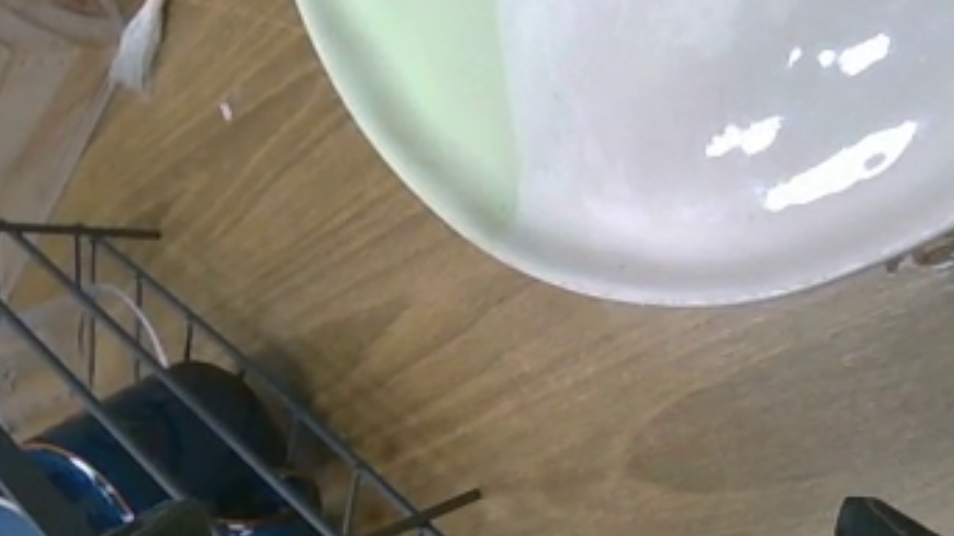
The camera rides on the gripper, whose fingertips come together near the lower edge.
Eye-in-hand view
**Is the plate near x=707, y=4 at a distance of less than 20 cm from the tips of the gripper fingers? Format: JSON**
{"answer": true}

